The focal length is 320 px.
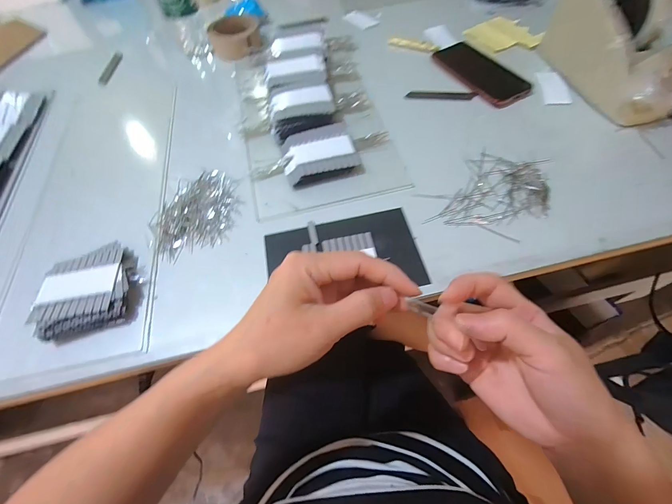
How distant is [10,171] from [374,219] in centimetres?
51.9

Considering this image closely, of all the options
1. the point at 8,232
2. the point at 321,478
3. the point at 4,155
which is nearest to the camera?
the point at 321,478

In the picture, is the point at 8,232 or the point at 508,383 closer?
the point at 508,383

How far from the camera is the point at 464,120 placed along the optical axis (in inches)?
17.95

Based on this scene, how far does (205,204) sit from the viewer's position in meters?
0.403

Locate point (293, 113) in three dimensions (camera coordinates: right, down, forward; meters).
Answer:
(-0.058, -0.189, 0.430)

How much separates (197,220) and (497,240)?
35.8cm

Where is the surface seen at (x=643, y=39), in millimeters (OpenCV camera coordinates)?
(396, -274, 407)

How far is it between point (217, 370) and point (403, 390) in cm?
36.1

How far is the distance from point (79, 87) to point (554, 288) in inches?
47.83

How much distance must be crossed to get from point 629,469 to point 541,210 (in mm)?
265

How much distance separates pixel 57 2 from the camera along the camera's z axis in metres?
0.768

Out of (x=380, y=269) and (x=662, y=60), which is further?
(x=662, y=60)

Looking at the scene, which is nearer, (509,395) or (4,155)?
(509,395)

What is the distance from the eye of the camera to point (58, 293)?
33.7 centimetres

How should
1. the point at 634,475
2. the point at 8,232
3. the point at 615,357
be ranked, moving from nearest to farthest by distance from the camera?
the point at 634,475, the point at 8,232, the point at 615,357

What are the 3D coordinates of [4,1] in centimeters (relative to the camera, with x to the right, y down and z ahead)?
(-73.8, -55.8, 70.2)

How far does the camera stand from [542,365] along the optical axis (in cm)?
18.4

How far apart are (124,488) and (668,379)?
682 millimetres

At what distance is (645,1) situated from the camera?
398mm

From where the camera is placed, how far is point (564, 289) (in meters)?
0.906

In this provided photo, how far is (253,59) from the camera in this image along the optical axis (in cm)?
55.1

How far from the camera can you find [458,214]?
1.243ft
